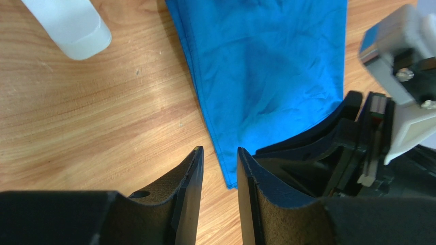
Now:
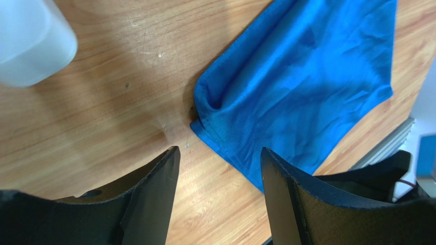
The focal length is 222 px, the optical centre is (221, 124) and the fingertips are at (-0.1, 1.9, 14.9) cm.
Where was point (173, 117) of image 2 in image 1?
[170, 99]
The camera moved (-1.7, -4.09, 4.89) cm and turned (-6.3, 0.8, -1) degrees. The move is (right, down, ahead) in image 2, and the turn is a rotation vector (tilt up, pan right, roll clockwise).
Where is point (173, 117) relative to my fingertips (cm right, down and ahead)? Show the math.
In image 1: (170, 99)
Lens distortion: small
Corrected for the turn = (170, 99) rotated by (6.3, -0.8, 1) degrees = (166, 73)
Disparity in y = 73 − 117 = -44 px
Pixels from centre = 73 − 124 = -51 px
Depth = (focal length × move down − pixels from centre × move ahead) ÷ disparity = (222 × (-4.09) − (-51) × 4.89) ÷ (-44) = (-907.98 − (-249.39)) ÷ (-44) = -658.59 ÷ (-44) = 15.0 cm
Right of the camera = (x − centre x) × depth ÷ focal length = (173 − 221) × 15.0 ÷ 222 = -3.2 cm
Down from the camera = (y − centre y) × depth ÷ focal length = (117 − 124) × 15.0 ÷ 222 = -0.5 cm
From the fingertips = (right, down, depth) − fingertips = (-3.2, -0.5, 15.0) − (-0.1, 1.9, 14.9) = (-3.1, -2.4, 0.1) cm
Between the fingers? no
